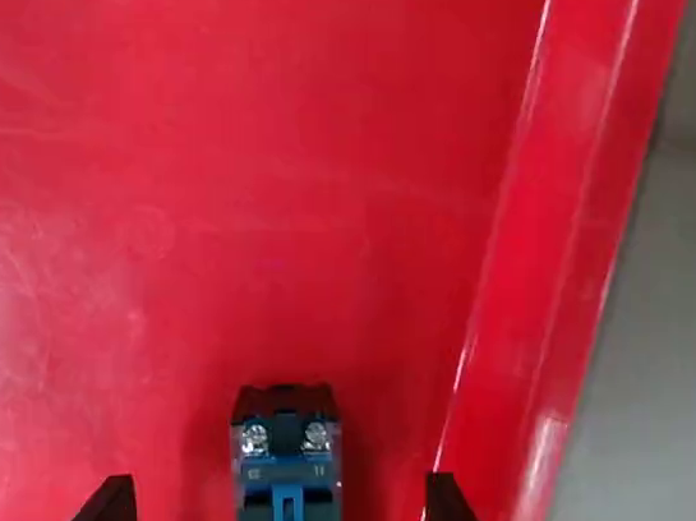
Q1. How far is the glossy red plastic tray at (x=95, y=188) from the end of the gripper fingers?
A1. Approximately 108 mm

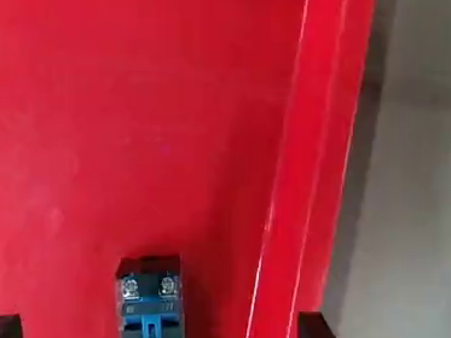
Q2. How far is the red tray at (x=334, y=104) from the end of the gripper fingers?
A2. Approximately 120 mm

